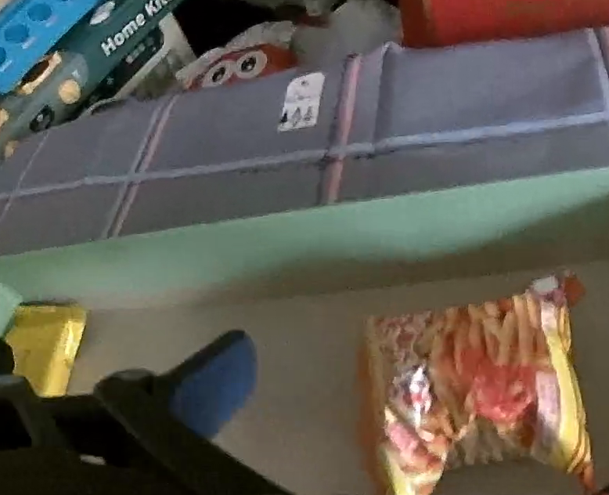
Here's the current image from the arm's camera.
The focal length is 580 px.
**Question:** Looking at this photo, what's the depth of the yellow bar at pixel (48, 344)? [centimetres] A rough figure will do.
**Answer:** 30 centimetres

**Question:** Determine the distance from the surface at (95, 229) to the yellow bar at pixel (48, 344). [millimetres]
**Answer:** 105 millimetres

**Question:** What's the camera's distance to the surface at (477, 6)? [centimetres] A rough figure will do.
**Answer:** 40 centimetres

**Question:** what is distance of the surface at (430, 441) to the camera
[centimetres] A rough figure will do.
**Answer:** 17 centimetres

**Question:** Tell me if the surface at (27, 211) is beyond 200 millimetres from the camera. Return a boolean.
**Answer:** true

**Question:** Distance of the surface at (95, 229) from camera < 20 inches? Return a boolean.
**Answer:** true

